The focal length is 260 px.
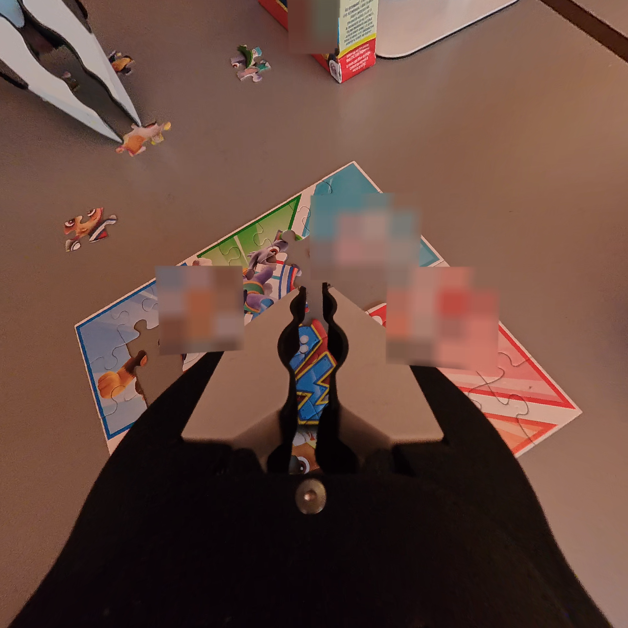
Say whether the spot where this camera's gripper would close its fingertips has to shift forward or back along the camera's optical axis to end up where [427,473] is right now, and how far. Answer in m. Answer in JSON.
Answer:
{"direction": "back", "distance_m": 0.096}

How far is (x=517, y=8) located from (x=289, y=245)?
32.2 centimetres

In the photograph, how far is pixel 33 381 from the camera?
0.200 meters

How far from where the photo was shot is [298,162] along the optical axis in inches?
9.11

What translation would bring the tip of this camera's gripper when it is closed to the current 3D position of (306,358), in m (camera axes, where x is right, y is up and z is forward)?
(-0.006, -0.045, 0.027)

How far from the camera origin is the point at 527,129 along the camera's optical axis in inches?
8.30

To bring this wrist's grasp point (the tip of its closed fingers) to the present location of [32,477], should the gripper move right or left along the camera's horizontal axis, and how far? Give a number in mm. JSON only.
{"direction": "left", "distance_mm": 191}

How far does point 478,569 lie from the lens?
0.135ft

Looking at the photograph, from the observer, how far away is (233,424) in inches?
2.60

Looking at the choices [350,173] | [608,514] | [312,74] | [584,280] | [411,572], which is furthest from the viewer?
[312,74]

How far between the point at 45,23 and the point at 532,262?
41.0 centimetres

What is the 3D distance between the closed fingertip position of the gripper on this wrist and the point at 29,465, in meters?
0.232

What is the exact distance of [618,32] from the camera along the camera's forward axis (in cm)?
22.7

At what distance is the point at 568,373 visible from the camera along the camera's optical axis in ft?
0.516

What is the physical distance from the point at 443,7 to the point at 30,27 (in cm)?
37.2

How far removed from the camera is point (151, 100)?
0.280m

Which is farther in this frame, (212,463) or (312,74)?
(312,74)

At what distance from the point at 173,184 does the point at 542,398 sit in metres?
0.325

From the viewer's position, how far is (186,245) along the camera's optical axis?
220 mm

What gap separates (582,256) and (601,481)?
0.135 meters

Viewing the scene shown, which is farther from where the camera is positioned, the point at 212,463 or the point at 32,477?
the point at 32,477

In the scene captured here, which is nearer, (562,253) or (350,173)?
(562,253)

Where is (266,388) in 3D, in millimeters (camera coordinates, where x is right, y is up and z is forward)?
(-14, -21, 76)

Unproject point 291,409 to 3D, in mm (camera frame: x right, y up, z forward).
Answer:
(-6, -27, 75)

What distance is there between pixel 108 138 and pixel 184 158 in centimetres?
9.8

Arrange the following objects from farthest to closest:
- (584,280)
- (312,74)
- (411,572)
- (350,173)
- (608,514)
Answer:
(312,74) > (350,173) > (584,280) > (608,514) > (411,572)

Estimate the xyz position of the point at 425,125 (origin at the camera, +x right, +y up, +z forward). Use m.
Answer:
(0.095, 0.161, 0.225)
